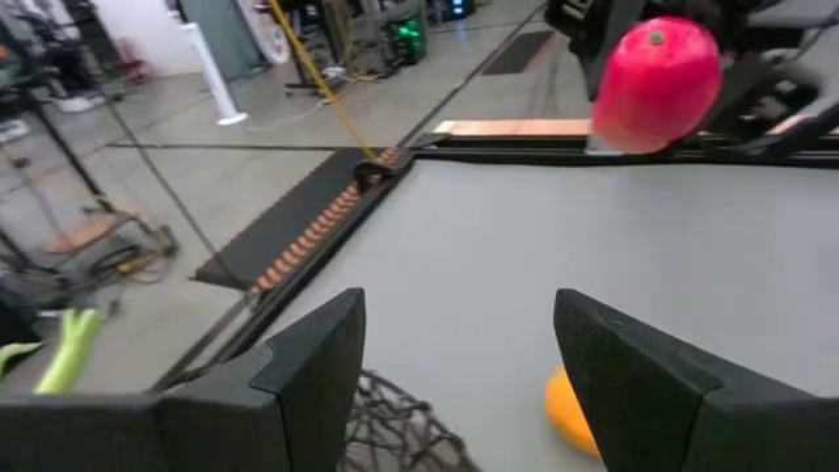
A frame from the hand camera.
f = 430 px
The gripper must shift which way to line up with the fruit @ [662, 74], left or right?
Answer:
Looks like right.
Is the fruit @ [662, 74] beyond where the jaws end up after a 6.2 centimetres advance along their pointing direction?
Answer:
Yes
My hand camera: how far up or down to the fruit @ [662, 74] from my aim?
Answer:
Jog 6.2 centimetres up.
